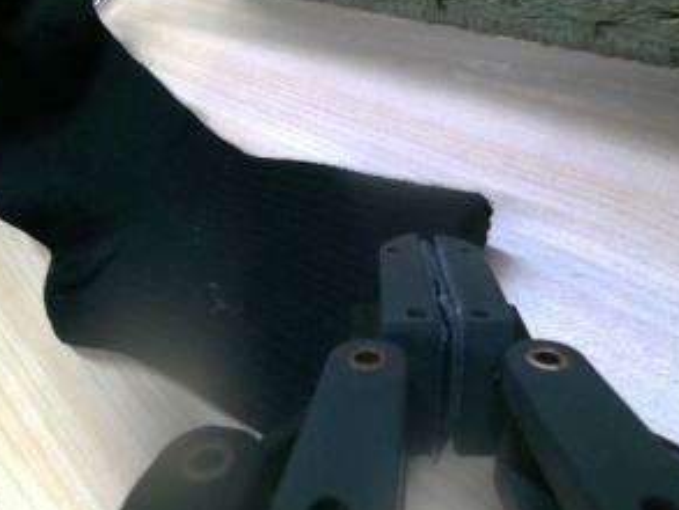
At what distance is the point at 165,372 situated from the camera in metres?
0.14

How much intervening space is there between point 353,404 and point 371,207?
0.237 ft

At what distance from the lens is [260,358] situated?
11.6 centimetres

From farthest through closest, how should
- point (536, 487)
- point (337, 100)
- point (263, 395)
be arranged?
point (337, 100) → point (263, 395) → point (536, 487)

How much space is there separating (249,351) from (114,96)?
0.15 m

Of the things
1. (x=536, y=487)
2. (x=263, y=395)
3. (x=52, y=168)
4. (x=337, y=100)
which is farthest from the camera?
(x=52, y=168)

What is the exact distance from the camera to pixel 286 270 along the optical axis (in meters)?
0.13

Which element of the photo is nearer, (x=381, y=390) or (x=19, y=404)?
(x=381, y=390)

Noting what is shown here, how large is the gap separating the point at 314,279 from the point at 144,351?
2.39 inches

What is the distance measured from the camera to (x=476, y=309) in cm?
7.5

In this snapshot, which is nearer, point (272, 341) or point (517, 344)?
point (517, 344)

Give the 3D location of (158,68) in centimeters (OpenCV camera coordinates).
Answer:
(-7.9, -8.2, 22.6)

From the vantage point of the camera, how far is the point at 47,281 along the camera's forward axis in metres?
0.19

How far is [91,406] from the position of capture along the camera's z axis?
0.16 meters

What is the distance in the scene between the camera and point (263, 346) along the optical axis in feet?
0.39

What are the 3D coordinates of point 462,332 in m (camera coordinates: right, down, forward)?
(0.018, 0.011, 0.074)

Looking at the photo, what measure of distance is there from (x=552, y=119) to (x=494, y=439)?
0.308 feet

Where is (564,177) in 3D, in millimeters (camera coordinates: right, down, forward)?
(58, -20, 124)

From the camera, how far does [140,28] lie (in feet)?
0.81

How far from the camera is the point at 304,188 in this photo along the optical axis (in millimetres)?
148

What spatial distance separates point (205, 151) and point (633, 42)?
5.49 inches

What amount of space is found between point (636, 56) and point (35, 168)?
0.721 ft

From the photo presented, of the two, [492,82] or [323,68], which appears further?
[323,68]
